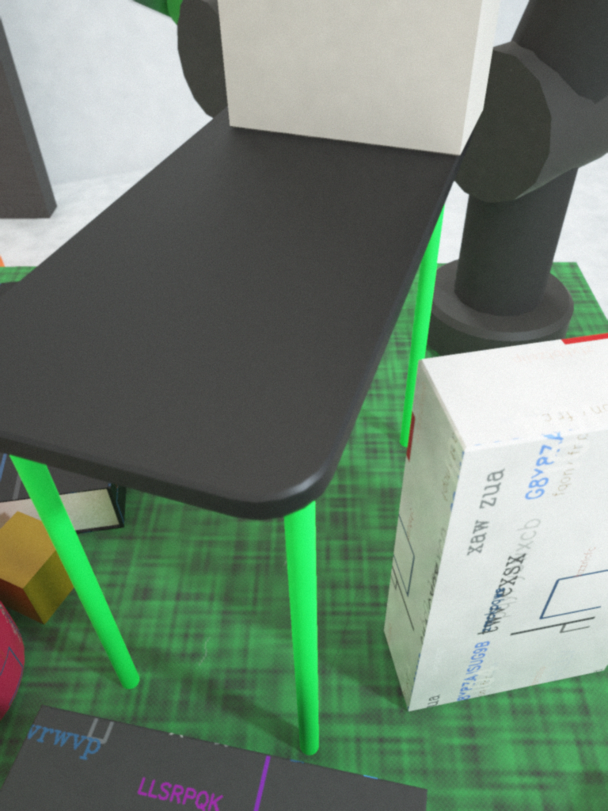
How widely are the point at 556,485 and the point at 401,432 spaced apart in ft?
0.681

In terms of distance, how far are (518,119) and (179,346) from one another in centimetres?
26.2

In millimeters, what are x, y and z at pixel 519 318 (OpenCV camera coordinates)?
(144, -58, 436)

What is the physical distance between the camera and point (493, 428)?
176mm

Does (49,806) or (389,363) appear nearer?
(49,806)

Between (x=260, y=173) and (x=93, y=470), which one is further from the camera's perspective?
(x=260, y=173)

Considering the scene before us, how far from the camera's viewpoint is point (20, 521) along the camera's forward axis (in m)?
0.325

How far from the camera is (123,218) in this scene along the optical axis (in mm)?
217

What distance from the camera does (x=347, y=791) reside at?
0.198 metres

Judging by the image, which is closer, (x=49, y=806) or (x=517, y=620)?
(x=49, y=806)

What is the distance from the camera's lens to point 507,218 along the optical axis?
1.290 ft

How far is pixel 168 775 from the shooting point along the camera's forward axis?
0.662 ft

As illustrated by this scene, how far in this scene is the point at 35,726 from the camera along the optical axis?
0.699 ft

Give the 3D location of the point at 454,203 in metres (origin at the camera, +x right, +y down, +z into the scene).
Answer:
(0.543, -0.726, 2.357)

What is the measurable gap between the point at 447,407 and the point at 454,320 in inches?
10.56

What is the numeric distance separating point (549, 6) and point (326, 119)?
0.486 feet

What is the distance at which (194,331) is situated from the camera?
171 mm
